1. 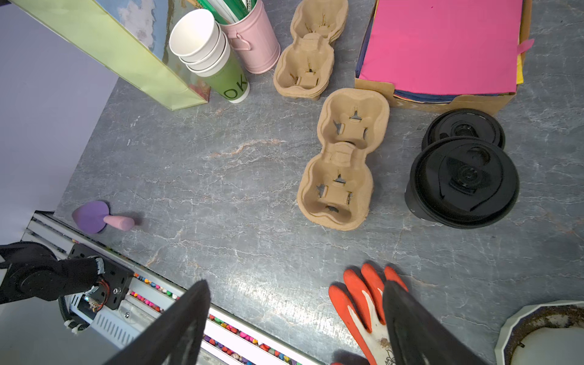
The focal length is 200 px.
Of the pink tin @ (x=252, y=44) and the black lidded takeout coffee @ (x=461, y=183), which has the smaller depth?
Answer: The black lidded takeout coffee
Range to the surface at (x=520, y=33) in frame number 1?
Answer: 11in
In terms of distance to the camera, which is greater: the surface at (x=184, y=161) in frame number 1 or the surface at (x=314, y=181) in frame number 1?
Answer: The surface at (x=184, y=161) in frame number 1
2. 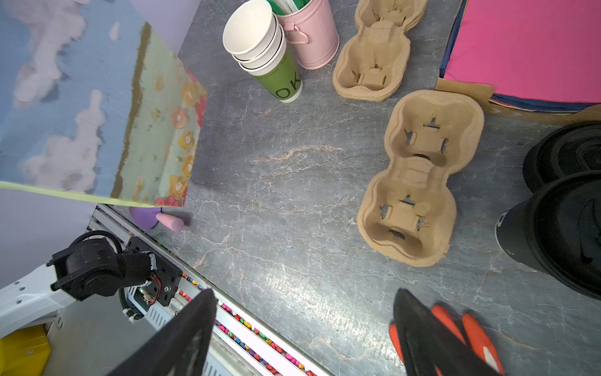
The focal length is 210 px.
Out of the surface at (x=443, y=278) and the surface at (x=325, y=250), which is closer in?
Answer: The surface at (x=443, y=278)
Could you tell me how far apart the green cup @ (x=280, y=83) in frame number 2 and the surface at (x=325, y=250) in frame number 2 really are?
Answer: 11in
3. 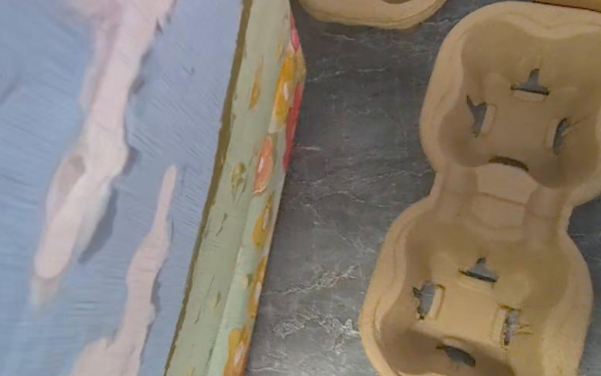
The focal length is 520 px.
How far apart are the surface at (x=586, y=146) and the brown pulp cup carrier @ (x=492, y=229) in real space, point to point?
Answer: 3in
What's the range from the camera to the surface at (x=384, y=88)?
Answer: 14in
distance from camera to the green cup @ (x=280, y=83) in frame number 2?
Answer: 15in
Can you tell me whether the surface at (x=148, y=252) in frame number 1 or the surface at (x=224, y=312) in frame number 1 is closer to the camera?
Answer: The surface at (x=224, y=312) in frame number 1
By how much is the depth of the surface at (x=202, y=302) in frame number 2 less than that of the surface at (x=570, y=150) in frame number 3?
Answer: 9in
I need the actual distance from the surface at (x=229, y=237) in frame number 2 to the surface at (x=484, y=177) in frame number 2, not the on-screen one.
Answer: 17in
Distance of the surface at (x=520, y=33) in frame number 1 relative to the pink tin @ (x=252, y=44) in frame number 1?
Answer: 16in
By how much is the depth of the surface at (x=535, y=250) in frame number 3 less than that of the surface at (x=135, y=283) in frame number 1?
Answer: 5in
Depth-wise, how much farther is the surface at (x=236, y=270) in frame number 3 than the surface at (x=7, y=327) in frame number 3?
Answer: 6in
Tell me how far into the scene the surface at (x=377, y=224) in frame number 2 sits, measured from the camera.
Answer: 12in
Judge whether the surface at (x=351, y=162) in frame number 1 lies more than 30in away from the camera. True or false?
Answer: False
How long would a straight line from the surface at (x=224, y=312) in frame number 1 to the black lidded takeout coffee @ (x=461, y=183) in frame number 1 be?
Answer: 15in
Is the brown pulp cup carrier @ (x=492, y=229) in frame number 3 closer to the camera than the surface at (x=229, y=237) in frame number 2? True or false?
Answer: True
